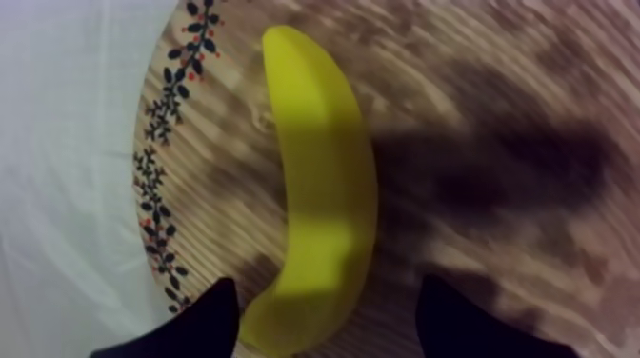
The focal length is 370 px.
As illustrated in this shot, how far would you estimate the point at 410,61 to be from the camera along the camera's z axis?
0.148 m

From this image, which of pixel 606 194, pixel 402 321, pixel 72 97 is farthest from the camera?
pixel 72 97

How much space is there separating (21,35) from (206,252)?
281mm

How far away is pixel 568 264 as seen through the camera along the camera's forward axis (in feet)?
0.475

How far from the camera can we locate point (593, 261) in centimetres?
14.0

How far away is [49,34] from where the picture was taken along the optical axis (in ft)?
0.737

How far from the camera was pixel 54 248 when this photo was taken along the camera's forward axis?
0.923 ft

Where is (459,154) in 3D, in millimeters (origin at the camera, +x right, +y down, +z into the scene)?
(60, -12, 151)

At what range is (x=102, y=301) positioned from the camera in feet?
0.892

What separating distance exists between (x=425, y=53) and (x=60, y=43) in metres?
0.266

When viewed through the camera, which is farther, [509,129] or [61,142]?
[61,142]

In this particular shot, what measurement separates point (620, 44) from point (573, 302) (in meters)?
0.126

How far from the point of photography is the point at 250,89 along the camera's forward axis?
171 millimetres

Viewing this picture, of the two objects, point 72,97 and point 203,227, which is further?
point 72,97

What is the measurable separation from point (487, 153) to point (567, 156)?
0.038m

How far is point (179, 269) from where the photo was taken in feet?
0.686

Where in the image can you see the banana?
(319, 190)

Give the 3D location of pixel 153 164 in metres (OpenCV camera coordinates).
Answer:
(-0.095, -0.011, 0.196)
